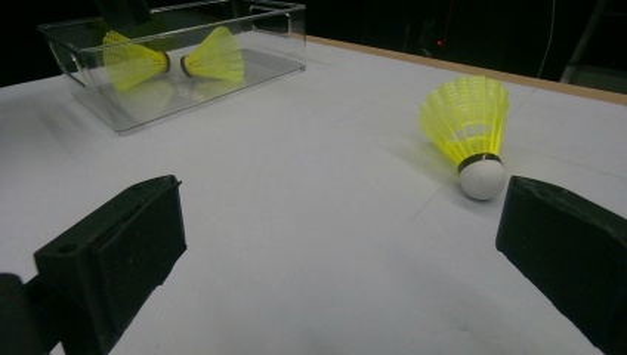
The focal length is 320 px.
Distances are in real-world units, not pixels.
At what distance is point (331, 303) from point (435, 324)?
0.048m

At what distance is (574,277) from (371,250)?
11.3cm

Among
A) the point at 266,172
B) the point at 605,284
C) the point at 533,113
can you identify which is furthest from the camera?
the point at 533,113

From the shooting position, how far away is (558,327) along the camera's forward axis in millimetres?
142

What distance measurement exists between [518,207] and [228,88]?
333 millimetres

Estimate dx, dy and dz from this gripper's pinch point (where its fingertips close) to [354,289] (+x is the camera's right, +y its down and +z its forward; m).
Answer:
(0.012, 0.049, 0.048)

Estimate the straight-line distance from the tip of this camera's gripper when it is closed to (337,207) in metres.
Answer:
0.098

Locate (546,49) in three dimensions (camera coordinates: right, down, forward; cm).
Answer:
(96.0, -52.6, 131.0)

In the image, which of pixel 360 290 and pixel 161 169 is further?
pixel 161 169

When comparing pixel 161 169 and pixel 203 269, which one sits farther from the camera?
pixel 161 169

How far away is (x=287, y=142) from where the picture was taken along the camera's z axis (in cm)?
27.8

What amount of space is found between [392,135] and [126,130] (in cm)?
24.6

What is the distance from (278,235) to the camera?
0.626 feet

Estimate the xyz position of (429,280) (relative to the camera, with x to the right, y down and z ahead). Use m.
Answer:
(0.060, 0.052, 0.163)

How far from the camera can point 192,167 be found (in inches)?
9.86

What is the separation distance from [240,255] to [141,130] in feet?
0.633

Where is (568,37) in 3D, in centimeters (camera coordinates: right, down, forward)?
(99.6, -54.5, 124.2)

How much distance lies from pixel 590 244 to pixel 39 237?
260 millimetres

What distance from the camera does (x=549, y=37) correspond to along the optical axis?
1286 millimetres

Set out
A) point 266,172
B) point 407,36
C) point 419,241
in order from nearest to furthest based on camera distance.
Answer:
point 419,241, point 266,172, point 407,36

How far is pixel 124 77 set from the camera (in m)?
0.277

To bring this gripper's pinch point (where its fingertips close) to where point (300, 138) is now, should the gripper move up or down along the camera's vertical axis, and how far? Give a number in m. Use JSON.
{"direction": "up", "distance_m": 0.041}

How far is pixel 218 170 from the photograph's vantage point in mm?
246

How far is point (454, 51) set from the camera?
5.298ft

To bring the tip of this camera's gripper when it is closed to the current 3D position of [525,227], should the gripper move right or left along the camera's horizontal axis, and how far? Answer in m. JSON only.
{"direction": "right", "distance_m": 0.045}

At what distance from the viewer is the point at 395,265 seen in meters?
0.171

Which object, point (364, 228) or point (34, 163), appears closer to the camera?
point (364, 228)
